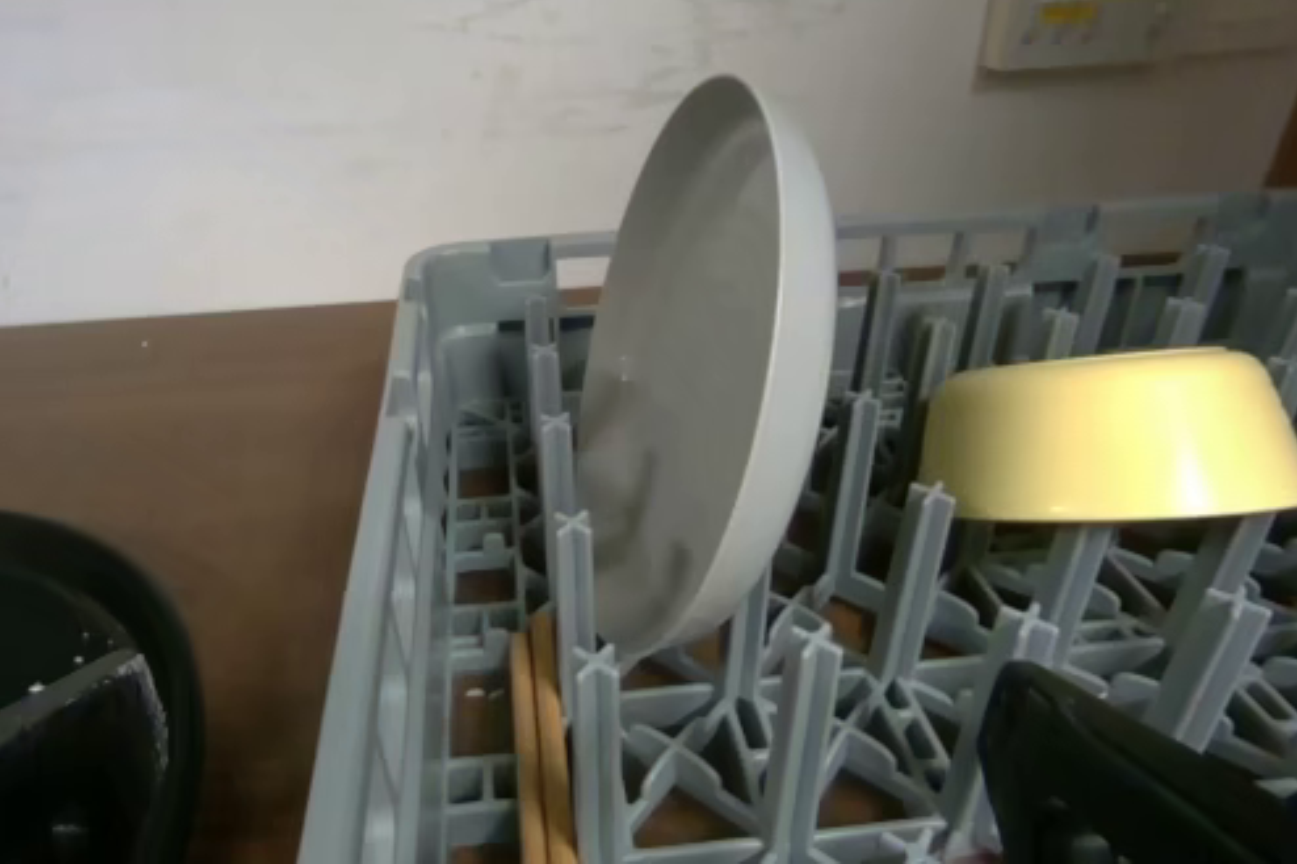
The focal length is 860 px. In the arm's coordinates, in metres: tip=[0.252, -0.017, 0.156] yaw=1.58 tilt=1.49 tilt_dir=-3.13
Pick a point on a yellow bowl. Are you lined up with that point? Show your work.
Yellow bowl: at (1140, 434)
Where the gripper would land if lowered vertically: below the picture
Error right in the picture ~ 0.166 m
Error up in the picture ~ 0.146 m
Picture right, in the arm's axes = (cos(yaw), sin(yaw)) = (cos(1.58), sin(1.58)) = (-0.009, 1.000)
Picture up, in the arm's axes = (-sin(yaw), cos(yaw)) = (-1.000, -0.009)
Move = error right * picture right + error up * picture up = 0.166 * (-0.009, 1.000) + 0.146 * (-1.000, -0.009) = (-0.147, 0.165) m
Goal = tip + move = (0.252, -0.017) + (-0.147, 0.165) = (0.105, 0.148) m
Distance to move = sqrt((-0.147)**2 + 0.165**2) = 0.221 m
Lined up (within 0.02 m)? 0.221 >= 0.02, so no
